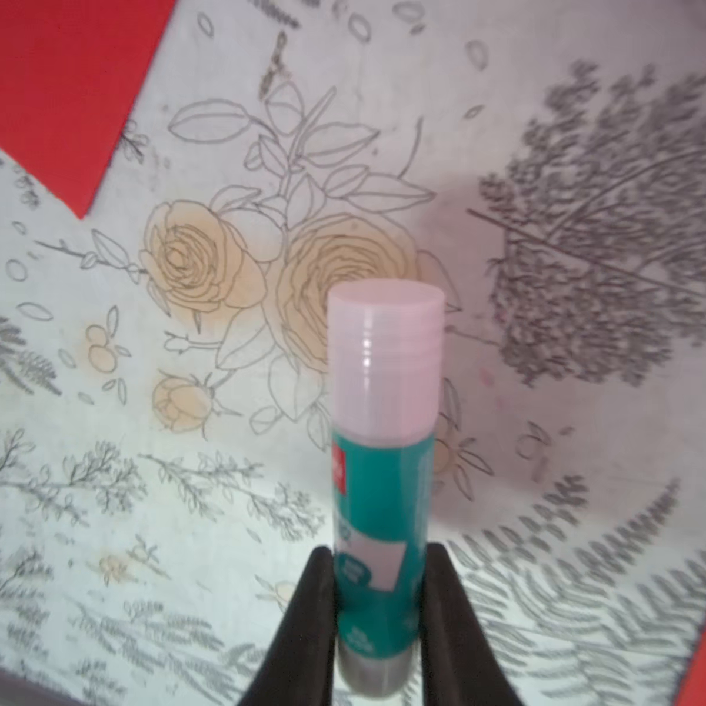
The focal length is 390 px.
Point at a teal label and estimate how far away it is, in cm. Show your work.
Pixel: (380, 533)
Edge pixels: (335, 545), (425, 546)
Apparent size = √((425 − 335)² + (546 − 545)²) = 90 px
True size ≈ 1.8 cm
Depth = focal length × true size ÷ apparent size = 390 × 1.8 ÷ 90 = 7.8 cm
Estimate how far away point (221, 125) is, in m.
0.091
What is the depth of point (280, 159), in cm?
9.1
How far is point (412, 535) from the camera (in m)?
0.077
